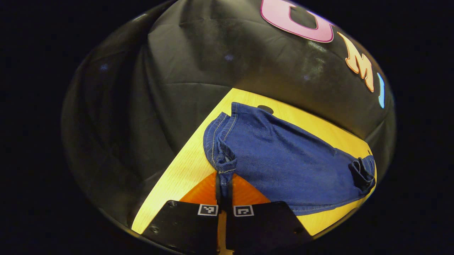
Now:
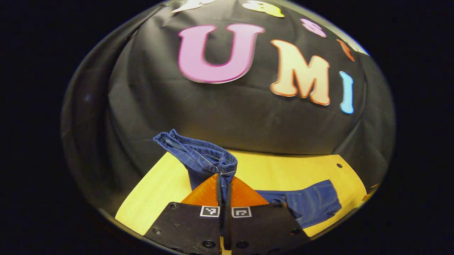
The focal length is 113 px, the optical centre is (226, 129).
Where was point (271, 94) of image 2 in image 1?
[345, 65]
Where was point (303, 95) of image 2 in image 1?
[362, 76]
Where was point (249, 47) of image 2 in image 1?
out of view
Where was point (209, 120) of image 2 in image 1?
[290, 69]
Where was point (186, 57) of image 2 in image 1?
[270, 10]
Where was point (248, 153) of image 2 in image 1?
[313, 116]
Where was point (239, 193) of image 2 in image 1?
on the gripper
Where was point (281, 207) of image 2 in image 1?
on the gripper
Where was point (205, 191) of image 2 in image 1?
on the gripper
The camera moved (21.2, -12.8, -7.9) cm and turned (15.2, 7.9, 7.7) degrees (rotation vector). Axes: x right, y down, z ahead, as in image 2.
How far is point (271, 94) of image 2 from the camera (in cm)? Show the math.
Match in image 1: (345, 65)
Lens distortion: too large to triangulate
Depth ≈ 36.6 cm
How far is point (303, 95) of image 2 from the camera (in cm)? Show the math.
Match in image 1: (362, 76)
Lens distortion: too large to triangulate
Depth ≈ 34.6 cm
